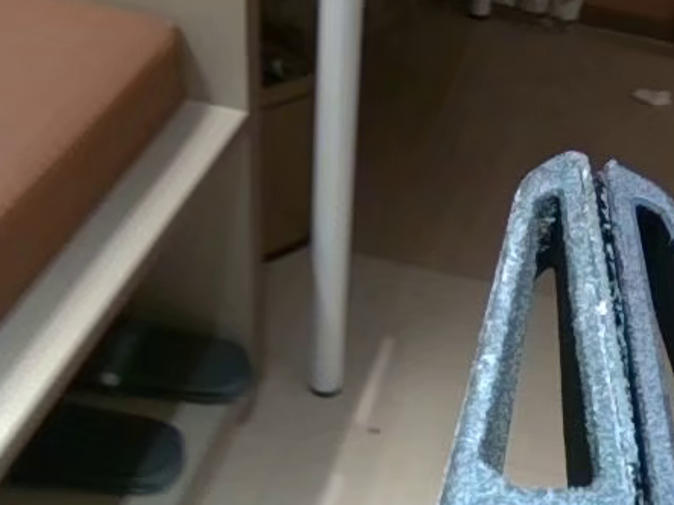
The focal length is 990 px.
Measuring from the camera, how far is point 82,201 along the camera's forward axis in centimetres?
81.6

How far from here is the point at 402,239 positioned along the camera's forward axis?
147.3cm

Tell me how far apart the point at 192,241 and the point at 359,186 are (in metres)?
0.497

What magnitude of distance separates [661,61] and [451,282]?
79.5cm

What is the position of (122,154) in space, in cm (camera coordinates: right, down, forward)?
(-17.4, -8.3, 86.4)

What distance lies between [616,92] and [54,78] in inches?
48.37

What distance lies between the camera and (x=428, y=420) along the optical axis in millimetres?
1227

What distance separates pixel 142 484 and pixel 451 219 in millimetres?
651

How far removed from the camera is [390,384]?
4.158 feet

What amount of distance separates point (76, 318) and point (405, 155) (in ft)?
3.066

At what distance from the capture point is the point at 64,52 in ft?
2.811

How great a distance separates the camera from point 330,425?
3.992ft

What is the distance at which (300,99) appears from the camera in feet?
4.181

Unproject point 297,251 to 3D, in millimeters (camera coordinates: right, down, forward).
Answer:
(-50, -2, 1437)

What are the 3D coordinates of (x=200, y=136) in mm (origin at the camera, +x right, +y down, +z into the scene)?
(-120, -107, 936)

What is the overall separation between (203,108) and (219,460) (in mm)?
424

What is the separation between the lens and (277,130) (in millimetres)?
1278

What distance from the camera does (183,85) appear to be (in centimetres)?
95.8
